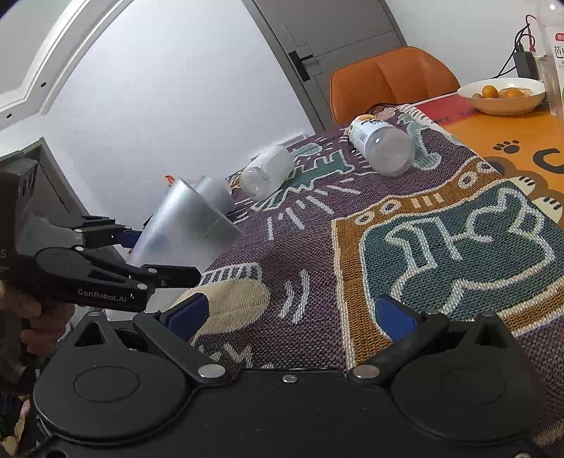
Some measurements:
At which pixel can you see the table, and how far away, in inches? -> (441, 218), 8.1 inches
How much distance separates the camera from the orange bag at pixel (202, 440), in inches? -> not in view
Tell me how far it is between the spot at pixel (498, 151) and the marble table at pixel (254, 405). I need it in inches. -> not in this picture
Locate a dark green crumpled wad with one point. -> can't see any dark green crumpled wad
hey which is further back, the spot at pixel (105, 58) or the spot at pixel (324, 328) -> spot at pixel (105, 58)
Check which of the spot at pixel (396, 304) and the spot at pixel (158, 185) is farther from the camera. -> spot at pixel (158, 185)
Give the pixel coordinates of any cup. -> (187, 229)
